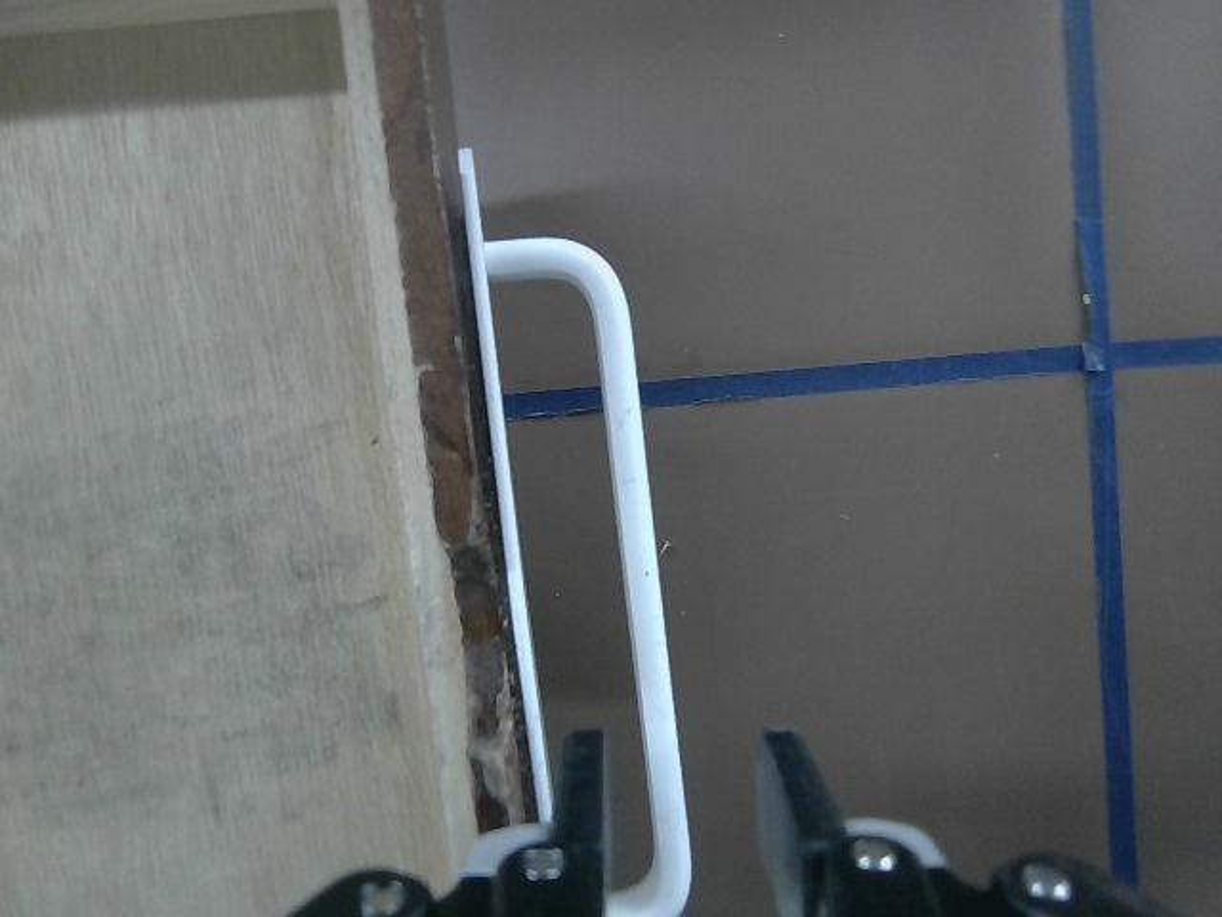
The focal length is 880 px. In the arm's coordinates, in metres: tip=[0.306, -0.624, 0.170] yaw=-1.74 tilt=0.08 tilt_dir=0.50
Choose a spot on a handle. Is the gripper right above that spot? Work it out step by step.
Handle: pixel (520, 258)
Spot straight below the gripper: (677, 701)
Error right in the picture ≈ -0.039 m
Error up in the picture ≈ 0.108 m
Picture right, in the arm's axes = (cos(yaw), sin(yaw)) = (cos(-1.74), sin(-1.74)) = (-0.168, -0.986)
Picture up, in the arm's axes = (-sin(yaw), cos(yaw)) = (0.986, -0.168)
Move = error right × picture right + error up × picture up = -0.039 × (-0.168, -0.986) + 0.108 × (0.986, -0.168) = (0.113, 0.020) m
Target = tip + move = (0.306, -0.624) + (0.113, 0.020) = (0.419, -0.604) m
Distance to move = √(0.113² + 0.020²) = 0.115 m
Lined up (within 0.02 m)? 0.115 ≥ 0.02, so no
